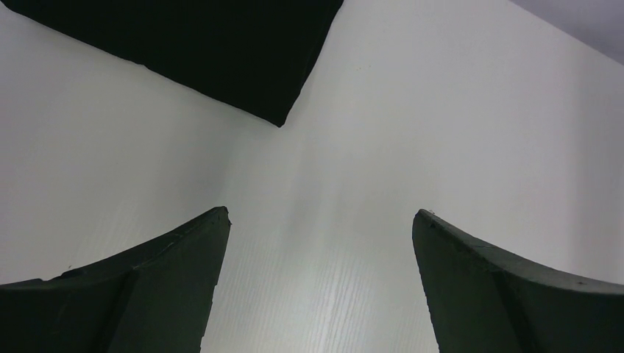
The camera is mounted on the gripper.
What is the distance that the fingertips are from the folded black t-shirt at (206, 44)? In inches, please. No need to be exact. Spell it out. Answer: Ten inches.
